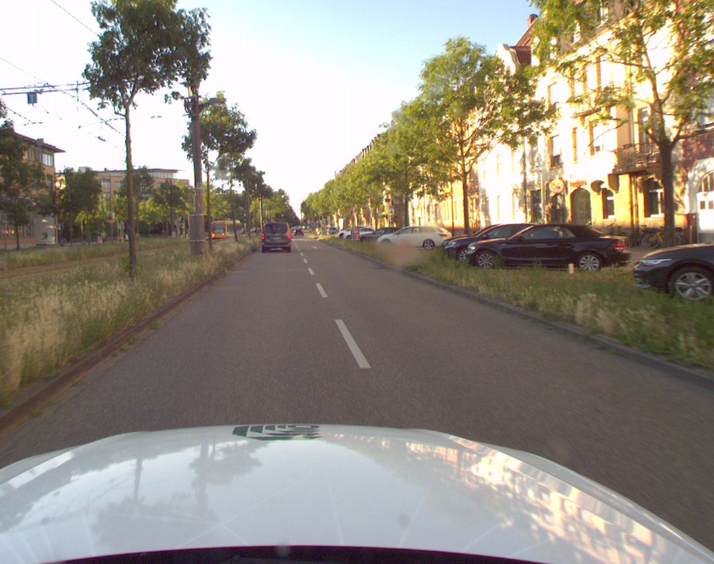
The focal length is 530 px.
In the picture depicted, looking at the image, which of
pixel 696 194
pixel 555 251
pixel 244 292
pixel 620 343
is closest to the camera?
pixel 620 343

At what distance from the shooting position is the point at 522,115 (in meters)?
23.3

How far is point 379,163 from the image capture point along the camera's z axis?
37773 mm

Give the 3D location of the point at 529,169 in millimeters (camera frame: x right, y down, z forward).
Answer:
(11612, -7871, 38991)

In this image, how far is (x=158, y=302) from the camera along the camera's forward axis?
9421 mm

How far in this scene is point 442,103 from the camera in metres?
23.4

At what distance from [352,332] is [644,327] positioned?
3526mm

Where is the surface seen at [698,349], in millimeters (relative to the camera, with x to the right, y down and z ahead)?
(3394, 633, 6223)

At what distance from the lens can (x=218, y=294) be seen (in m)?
12.1

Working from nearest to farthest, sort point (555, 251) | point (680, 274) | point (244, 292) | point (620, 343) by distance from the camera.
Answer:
point (620, 343), point (680, 274), point (244, 292), point (555, 251)

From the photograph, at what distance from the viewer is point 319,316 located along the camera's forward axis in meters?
9.08

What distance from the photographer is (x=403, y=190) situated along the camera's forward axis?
3621 centimetres

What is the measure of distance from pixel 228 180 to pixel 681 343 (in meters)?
33.9

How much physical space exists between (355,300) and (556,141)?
28890 millimetres

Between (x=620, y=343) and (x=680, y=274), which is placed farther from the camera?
(x=680, y=274)

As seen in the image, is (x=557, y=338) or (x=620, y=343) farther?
(x=557, y=338)

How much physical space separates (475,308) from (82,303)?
686cm

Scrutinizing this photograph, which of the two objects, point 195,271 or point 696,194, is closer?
point 195,271

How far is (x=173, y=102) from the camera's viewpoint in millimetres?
12737

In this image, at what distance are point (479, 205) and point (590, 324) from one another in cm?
4236

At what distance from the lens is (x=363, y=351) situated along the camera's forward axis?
6680 mm

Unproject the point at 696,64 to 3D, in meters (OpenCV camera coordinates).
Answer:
(6.38, -4.18, 11.08)

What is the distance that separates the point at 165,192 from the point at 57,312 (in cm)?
5829
